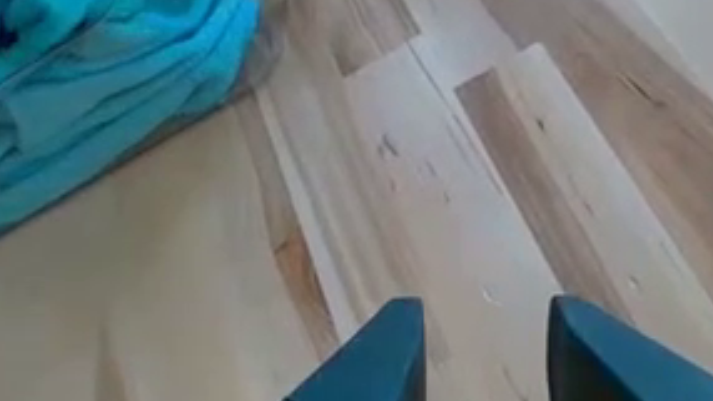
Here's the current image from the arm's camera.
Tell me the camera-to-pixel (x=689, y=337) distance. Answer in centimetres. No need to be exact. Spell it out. twenty-seven centimetres
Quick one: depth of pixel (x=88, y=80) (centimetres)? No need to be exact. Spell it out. thirty-eight centimetres
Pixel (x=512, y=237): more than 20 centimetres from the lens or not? yes
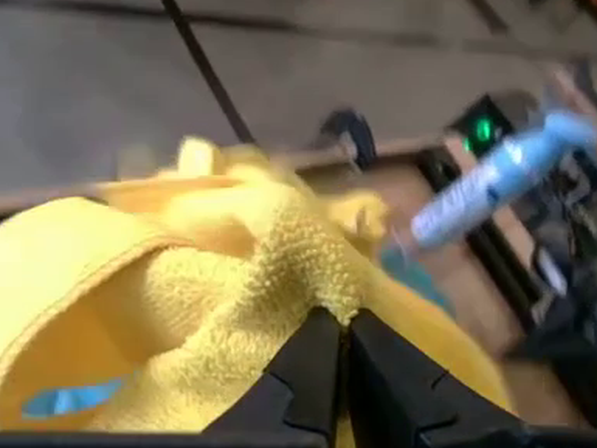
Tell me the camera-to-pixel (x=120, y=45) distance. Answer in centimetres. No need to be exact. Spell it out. one hundred eighty-four centimetres
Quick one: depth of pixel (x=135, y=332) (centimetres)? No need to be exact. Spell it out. twelve centimetres
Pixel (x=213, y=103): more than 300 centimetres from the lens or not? no
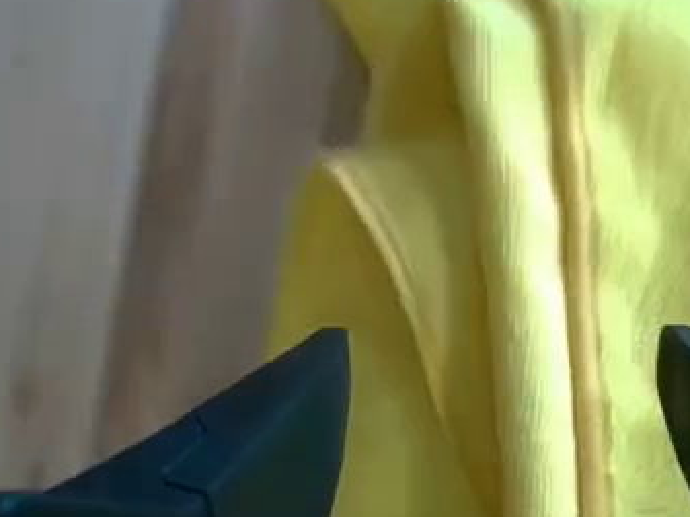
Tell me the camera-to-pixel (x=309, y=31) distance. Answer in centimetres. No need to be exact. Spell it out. eighteen centimetres
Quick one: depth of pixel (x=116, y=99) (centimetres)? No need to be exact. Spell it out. eighteen centimetres
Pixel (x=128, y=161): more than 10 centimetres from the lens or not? yes
